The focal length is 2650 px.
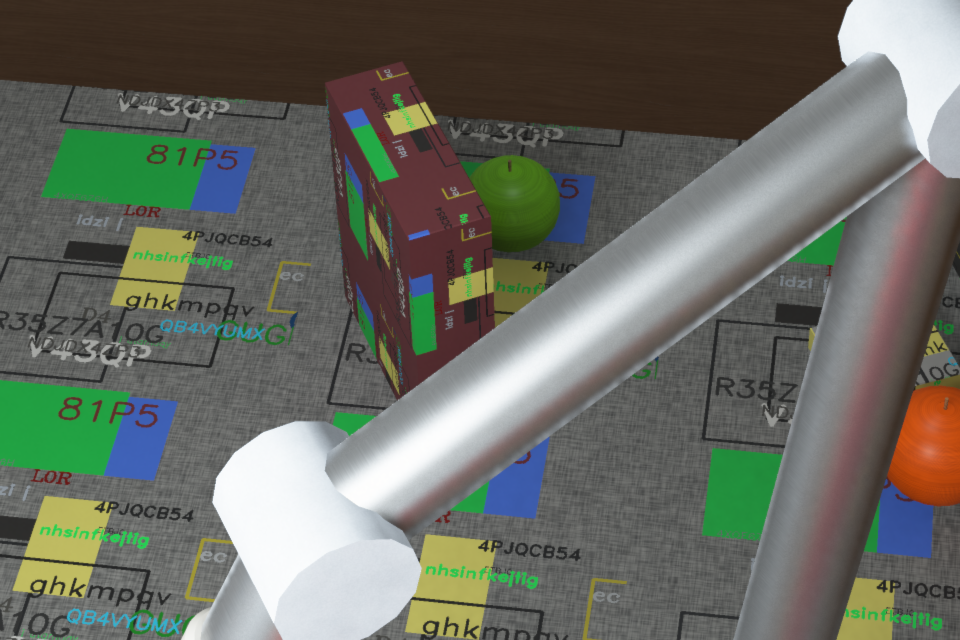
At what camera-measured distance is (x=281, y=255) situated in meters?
2.034

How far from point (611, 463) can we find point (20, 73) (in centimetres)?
167.5

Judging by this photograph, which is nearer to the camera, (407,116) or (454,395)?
(454,395)

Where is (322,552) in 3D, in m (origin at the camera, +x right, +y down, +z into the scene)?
(-0.061, 0.091, 1.031)

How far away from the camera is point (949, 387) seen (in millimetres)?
1827

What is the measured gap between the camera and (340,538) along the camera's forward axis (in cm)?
103.5

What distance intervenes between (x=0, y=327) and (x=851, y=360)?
0.996m

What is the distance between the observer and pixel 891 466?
5.959 feet

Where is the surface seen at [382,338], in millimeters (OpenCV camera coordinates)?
(-70, 13, 1912)

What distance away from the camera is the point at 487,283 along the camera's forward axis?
1.793 m

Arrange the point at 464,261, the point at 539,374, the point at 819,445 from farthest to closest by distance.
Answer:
the point at 464,261, the point at 819,445, the point at 539,374

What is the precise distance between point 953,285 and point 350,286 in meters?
0.453

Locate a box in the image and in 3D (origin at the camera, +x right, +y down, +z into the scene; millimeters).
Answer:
(407, 227), at (-48, -61, 1743)

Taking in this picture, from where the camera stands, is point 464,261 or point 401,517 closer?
point 401,517

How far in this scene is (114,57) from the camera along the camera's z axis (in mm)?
3372

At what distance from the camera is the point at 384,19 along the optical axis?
3408 millimetres

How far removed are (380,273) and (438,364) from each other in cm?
7.8

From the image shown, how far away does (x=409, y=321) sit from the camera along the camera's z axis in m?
1.807
